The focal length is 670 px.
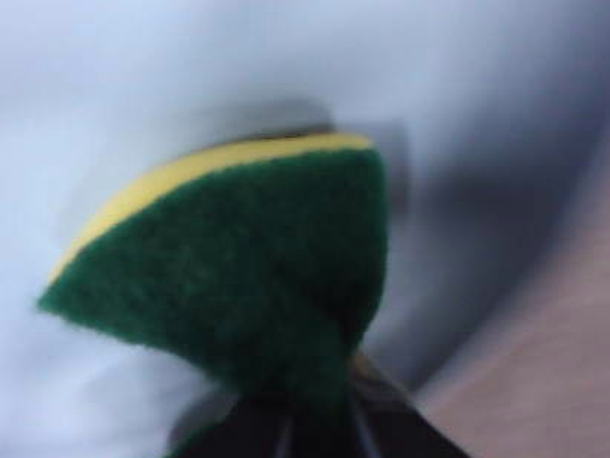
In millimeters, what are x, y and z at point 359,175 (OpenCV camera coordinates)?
(14, -13, 165)

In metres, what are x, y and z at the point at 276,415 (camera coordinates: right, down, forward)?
(-0.004, 0.028, 0.101)

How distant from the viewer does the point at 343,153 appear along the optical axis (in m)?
0.168

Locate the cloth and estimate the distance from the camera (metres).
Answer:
[242, 267], 0.145 metres

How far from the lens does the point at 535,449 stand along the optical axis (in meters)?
0.274

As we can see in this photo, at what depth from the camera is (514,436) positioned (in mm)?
272

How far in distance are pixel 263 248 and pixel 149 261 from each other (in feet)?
0.089

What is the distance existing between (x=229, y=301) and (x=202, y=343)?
0.011 m

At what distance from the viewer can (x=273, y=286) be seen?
14.2cm

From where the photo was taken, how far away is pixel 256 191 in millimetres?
158

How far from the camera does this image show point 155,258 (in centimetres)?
15.3

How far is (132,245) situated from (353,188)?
5.4cm

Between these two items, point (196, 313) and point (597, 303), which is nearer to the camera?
point (196, 313)

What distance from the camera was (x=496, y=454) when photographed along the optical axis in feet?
0.884

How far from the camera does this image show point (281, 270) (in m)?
0.145

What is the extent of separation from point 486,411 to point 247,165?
0.164 meters

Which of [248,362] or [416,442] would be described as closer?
[416,442]
